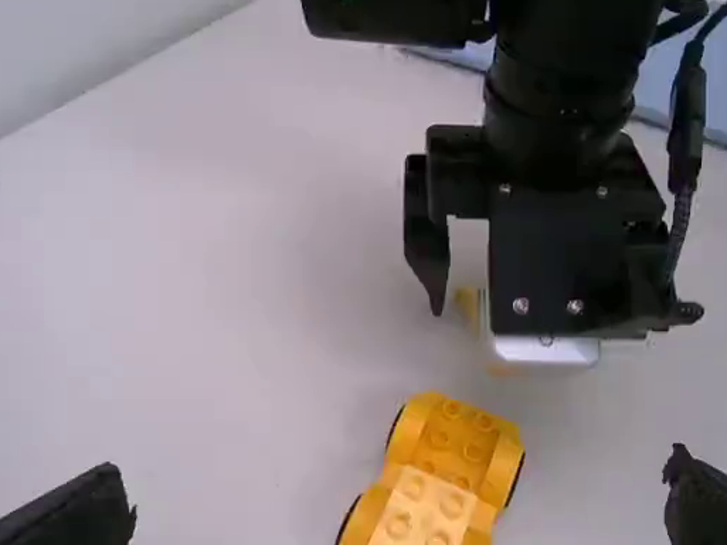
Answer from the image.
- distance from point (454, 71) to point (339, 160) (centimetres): 17.1
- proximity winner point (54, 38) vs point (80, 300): point (80, 300)
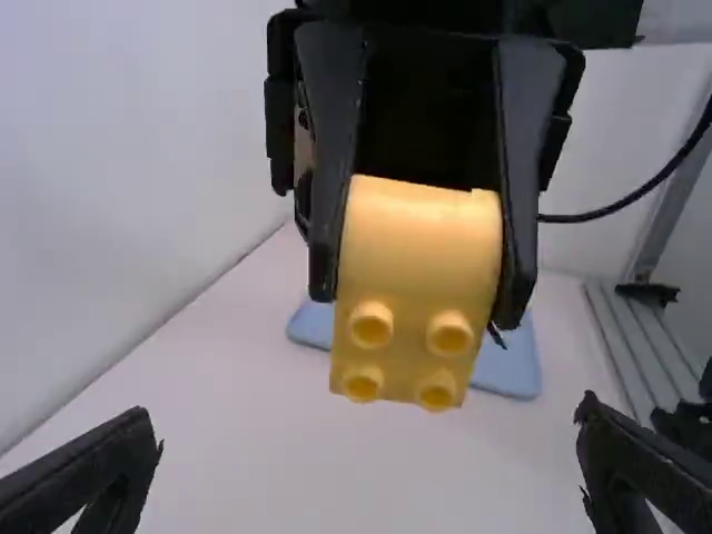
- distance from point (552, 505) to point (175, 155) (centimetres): 65.8
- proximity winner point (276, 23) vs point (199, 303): point (276, 23)
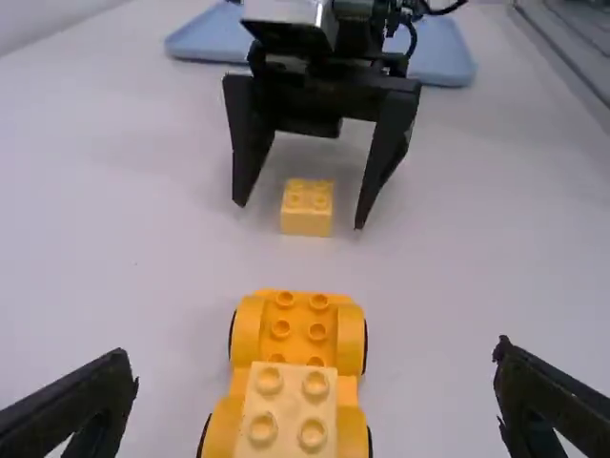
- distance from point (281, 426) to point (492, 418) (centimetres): 10.2
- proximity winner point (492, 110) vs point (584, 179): point (584, 179)
